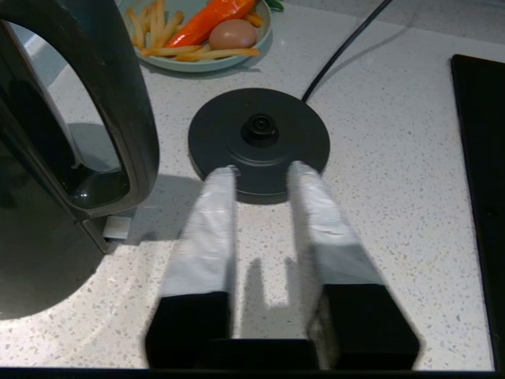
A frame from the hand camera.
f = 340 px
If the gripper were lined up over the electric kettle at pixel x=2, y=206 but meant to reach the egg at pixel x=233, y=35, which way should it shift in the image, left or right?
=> Right.
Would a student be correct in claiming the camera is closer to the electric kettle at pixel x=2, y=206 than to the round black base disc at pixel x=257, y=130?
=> Yes.
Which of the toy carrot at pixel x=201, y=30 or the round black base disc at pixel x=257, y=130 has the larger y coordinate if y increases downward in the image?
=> The round black base disc.
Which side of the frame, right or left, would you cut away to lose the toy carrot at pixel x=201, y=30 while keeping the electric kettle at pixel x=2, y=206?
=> Right.
